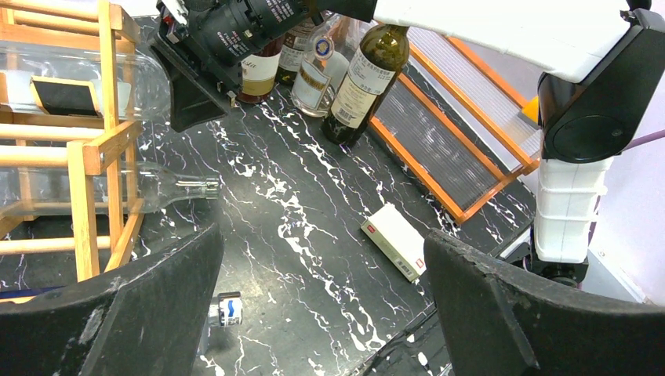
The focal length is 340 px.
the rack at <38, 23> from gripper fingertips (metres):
0.392
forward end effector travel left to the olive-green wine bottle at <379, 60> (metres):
0.364
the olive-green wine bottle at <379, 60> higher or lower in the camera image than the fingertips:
higher
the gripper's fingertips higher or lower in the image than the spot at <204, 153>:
lower
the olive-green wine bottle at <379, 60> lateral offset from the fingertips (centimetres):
right: 7.8
